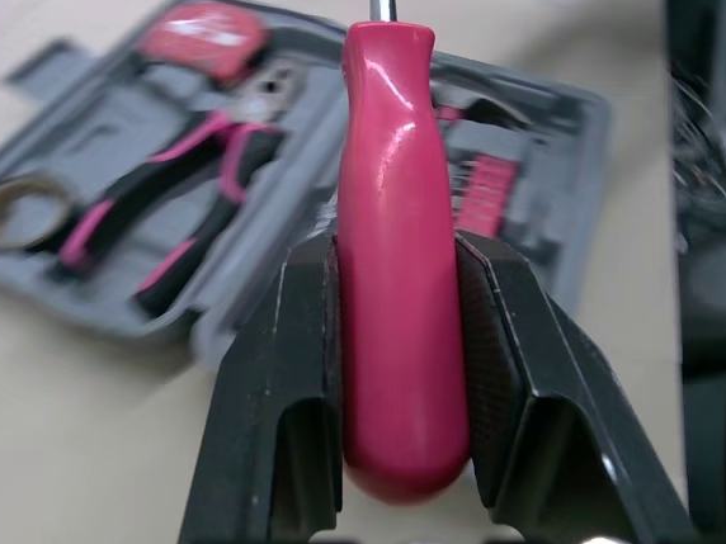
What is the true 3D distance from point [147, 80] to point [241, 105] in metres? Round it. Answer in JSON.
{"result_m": 0.06}

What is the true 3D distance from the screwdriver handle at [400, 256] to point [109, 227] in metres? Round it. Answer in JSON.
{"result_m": 0.16}

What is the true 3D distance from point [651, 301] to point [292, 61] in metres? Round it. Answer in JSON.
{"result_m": 0.20}

